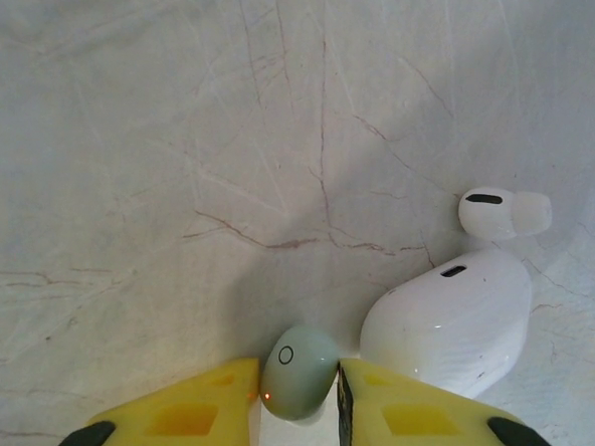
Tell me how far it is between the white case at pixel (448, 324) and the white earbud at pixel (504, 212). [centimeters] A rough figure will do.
The segment joining the white case at pixel (448, 324) and the white earbud at pixel (504, 212) has a length of 3 cm.
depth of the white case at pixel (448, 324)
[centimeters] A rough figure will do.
Measured from the camera, the white case at pixel (448, 324) is 10 cm away.
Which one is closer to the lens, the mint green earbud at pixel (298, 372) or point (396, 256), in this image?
The mint green earbud at pixel (298, 372) and point (396, 256) differ in depth, and the closer of them is the mint green earbud at pixel (298, 372).
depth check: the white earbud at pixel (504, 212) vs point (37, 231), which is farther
For the white earbud at pixel (504, 212) versus point (37, 231), the deeper object is the white earbud at pixel (504, 212).
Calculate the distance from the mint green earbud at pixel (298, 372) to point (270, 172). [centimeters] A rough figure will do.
Point (270, 172) lies at a distance from the mint green earbud at pixel (298, 372) of about 4 cm.
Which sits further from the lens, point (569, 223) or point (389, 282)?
For point (389, 282) versus point (569, 223), the deeper object is point (569, 223).
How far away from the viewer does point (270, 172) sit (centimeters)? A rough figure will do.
In this image, the depth of point (270, 172) is roughly 8 cm.
